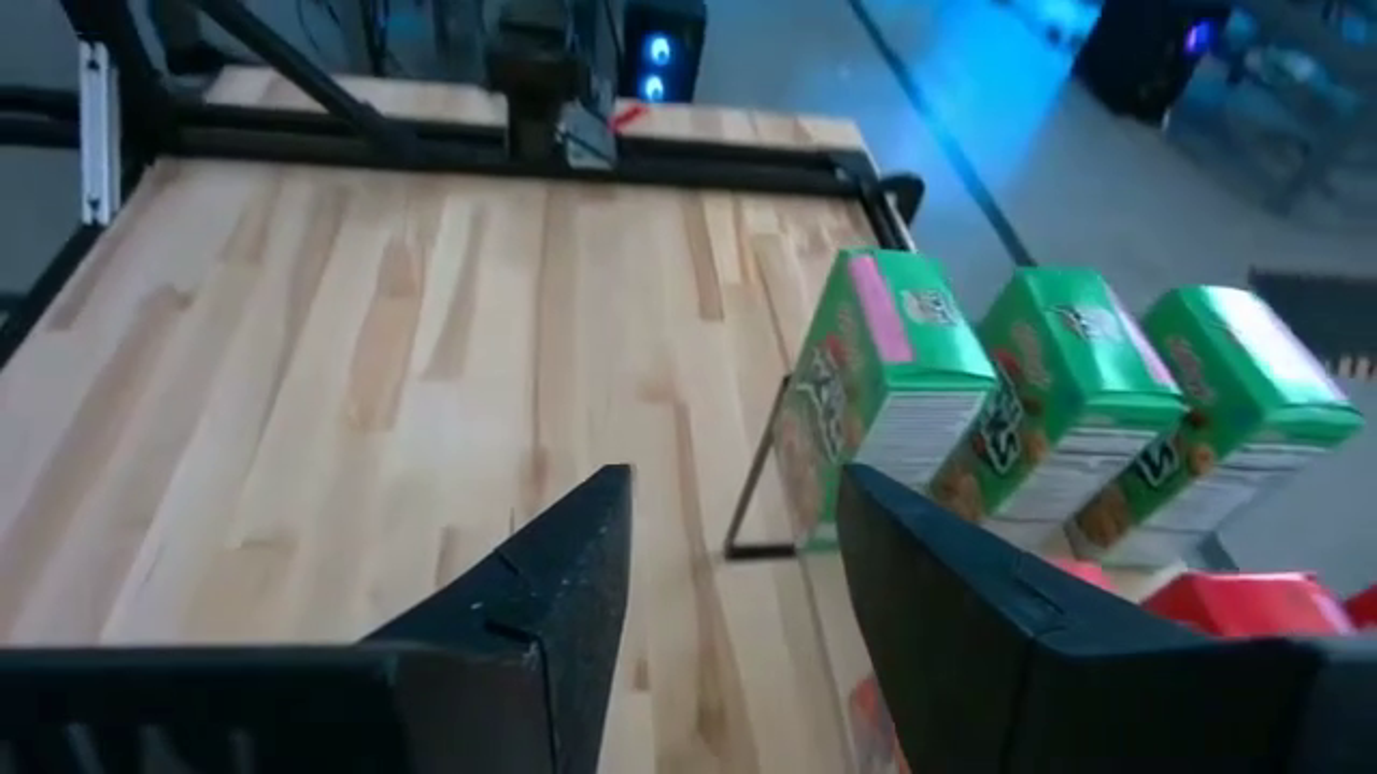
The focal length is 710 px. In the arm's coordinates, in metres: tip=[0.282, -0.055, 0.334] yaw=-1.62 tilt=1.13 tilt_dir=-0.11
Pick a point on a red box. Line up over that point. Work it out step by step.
Red box: at (1251, 603)
Going straight down, the gripper lands: below the picture
Gap right in the picture ≈ 0.158 m
Gap up in the picture ≈ 0.029 m
Picture right, in the arm's axes = (cos(yaw), sin(yaw)) = (cos(-1.62), sin(-1.62)) = (-0.049, -0.999)
Picture up, in the arm's axes = (-sin(yaw), cos(yaw)) = (0.999, -0.049)
Move = gap right × picture right + gap up × picture up = 0.158 × (-0.049, -0.999) + 0.029 × (0.999, -0.049) = (0.021, -0.159) m
Goal = tip + move = (0.282, -0.055) + (0.021, -0.159) = (0.303, -0.214) m
Distance to move = √(0.021² + (-0.159)²) = 0.160 m
Lined up before moving (within 0.02 m)? 0.160 ≥ 0.02, so no
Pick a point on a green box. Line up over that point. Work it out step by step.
Green box: at (1274, 416)
Going straight down, the gripper lands: below the picture
Gap right in the picture ≈ 0.212 m
Gap up in the picture ≈ 0.105 m
Picture right, in the arm's axes = (cos(yaw), sin(yaw)) = (cos(-1.62), sin(-1.62)) = (-0.049, -0.999)
Picture up, in the arm's axes = (-sin(yaw), cos(yaw)) = (0.999, -0.049)
Move = gap right × picture right + gap up × picture up = 0.212 × (-0.049, -0.999) + 0.105 × (0.999, -0.049) = (0.095, -0.217) m
Goal = tip + move = (0.282, -0.055) + (0.095, -0.217) = (0.377, -0.272) m
Distance to move = √(0.095² + (-0.217)²) = 0.237 m
Lined up before moving (within 0.02 m)? 0.237 ≥ 0.02, so no
